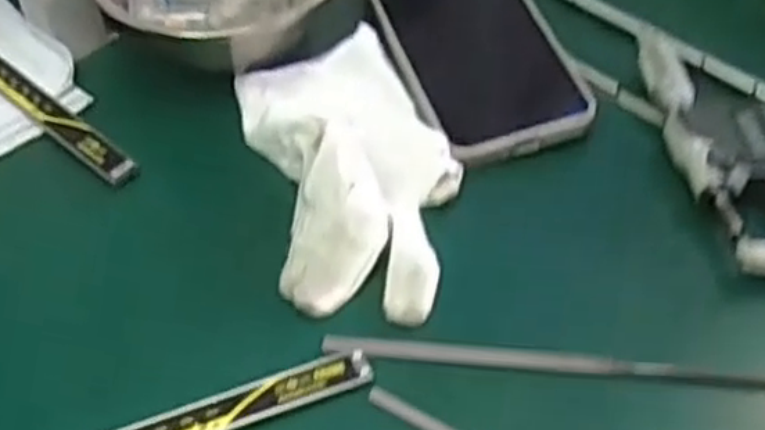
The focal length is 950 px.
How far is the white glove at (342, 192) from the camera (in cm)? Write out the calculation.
Opposite edges: (350, 35), (348, 301)
Actual span ≈ 11.8 cm
Span in pixels = √((350 - 348)² + (301 - 35)²) = 266 px
Distance from the camera = focal length × actual span / span in pixels = 950 × 11.8 / 266 = 42.1 cm
